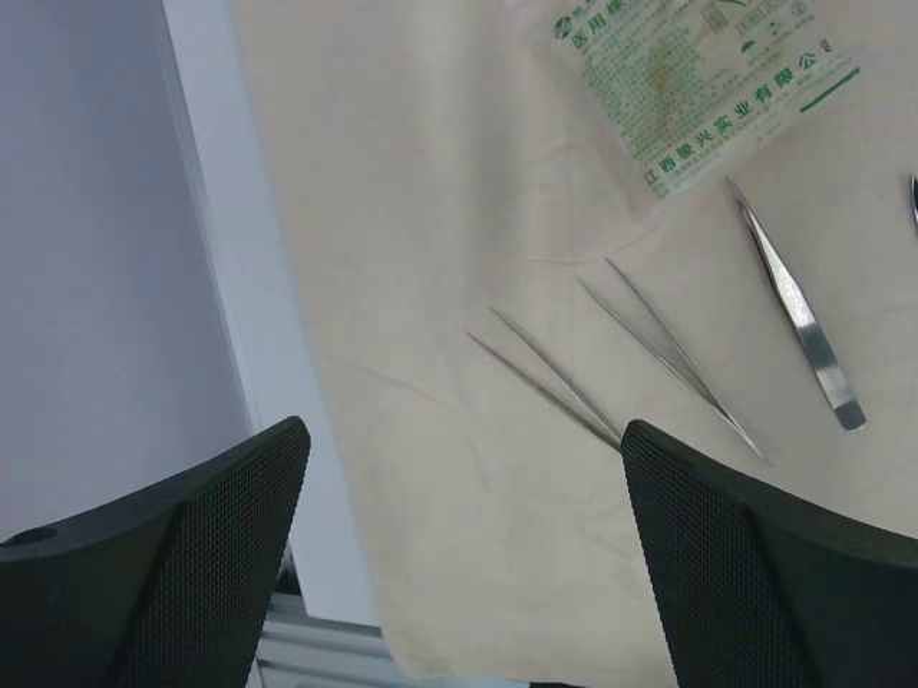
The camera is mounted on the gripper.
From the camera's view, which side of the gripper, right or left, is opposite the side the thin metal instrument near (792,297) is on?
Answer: left
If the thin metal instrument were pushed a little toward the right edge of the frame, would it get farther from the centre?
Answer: yes
